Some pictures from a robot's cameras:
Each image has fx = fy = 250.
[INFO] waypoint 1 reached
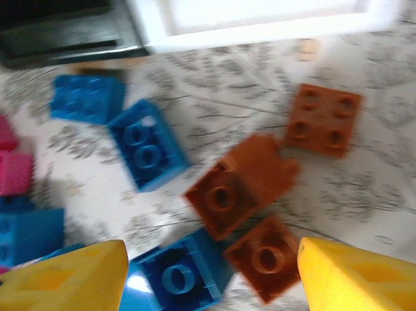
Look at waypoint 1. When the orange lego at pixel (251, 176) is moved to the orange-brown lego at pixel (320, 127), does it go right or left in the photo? right
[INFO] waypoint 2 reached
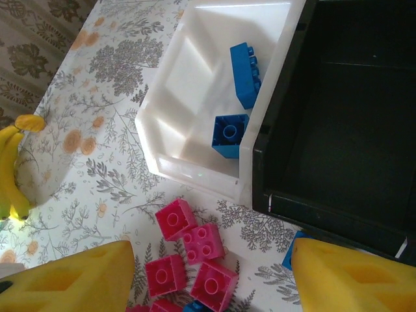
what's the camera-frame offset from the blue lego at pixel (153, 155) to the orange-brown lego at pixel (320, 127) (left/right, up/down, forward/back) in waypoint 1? 0.086 metres to the right, 0.013 metres up, 0.029 metres back
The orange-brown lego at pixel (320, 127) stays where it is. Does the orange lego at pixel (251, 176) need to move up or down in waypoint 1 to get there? up
